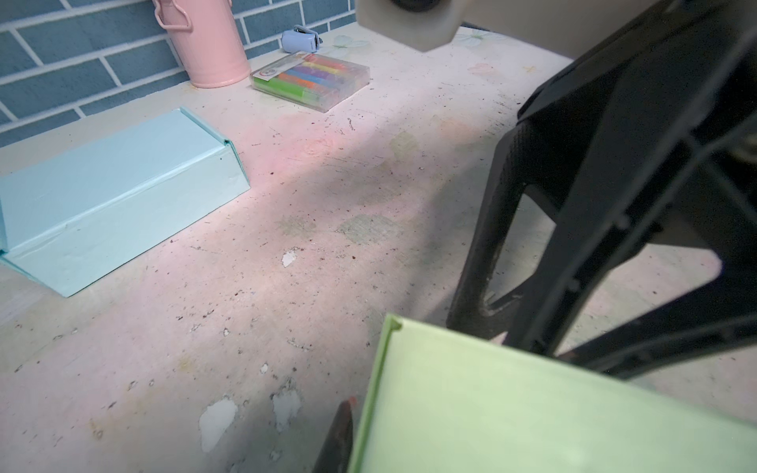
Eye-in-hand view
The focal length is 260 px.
how about the light blue box at (96, 204), up or down from the gripper axis in the gripper cam? Tell me briefly.
Up, toward the light blue box at (96, 204).
Determine the left-right offset of the light blue box at (96, 204) from the fingertips. Tell me briefly.
Approximately 18.3 cm to the left.
please estimate depth for the light blue box at (96, 204)
Tell me briefly.
Roughly 18.0 cm.
